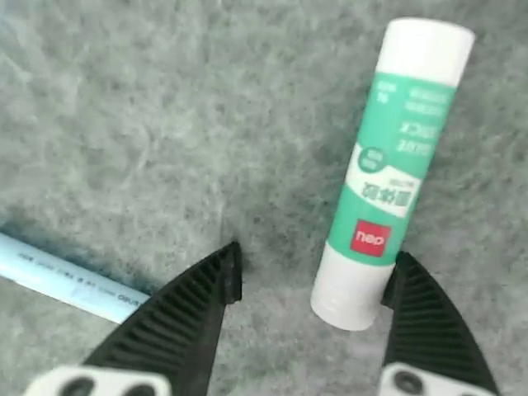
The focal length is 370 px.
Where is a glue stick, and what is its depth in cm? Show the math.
Pixel: (388, 165)
Endpoints: (328, 323), (435, 19)
Span in the image = √((435 − 328)² + (323 − 19)²) = 322 px
Real span ≈ 8.5 cm
Distance from the camera = focal length × real span / span in the image = 370 × 8.5 / 322 = 9.8 cm
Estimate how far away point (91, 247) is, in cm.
11.8
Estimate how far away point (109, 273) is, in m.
0.121
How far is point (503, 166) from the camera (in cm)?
11.3
